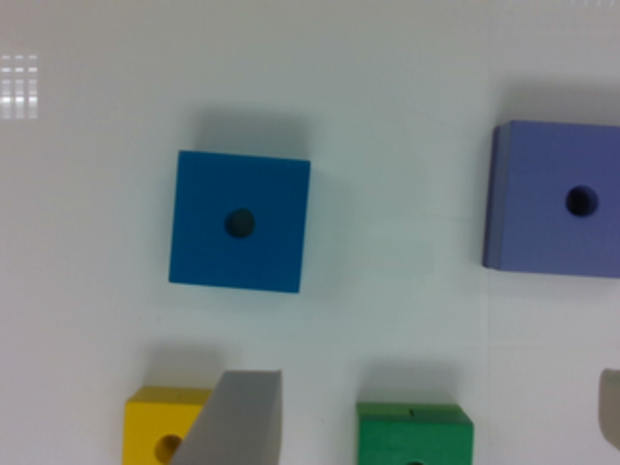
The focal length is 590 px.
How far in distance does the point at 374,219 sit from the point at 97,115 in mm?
164

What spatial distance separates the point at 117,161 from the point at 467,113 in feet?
0.642

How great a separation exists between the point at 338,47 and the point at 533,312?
18.3 centimetres

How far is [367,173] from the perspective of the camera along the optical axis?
33.1cm

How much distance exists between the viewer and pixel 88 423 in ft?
1.095

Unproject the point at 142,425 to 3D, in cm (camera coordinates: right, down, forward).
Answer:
(-8.6, 9.9, 30.5)

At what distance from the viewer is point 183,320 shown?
33.2cm

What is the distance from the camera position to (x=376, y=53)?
329 mm

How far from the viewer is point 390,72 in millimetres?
330

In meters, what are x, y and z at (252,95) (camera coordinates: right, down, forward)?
(-0.033, -0.075, 0.330)

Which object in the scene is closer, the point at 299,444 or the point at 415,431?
the point at 415,431

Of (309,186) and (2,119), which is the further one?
(2,119)

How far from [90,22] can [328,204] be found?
0.541ft

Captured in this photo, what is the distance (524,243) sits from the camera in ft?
1.003

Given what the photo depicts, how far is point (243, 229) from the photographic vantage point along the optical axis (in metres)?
0.314

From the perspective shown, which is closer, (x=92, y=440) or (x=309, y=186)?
(x=309, y=186)

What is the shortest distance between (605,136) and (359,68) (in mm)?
132

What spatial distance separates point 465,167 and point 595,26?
104mm

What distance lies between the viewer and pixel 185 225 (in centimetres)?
30.4

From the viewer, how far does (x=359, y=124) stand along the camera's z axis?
1.083 feet

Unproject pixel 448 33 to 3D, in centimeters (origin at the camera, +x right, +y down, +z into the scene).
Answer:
(7.5, -10.9, 32.9)
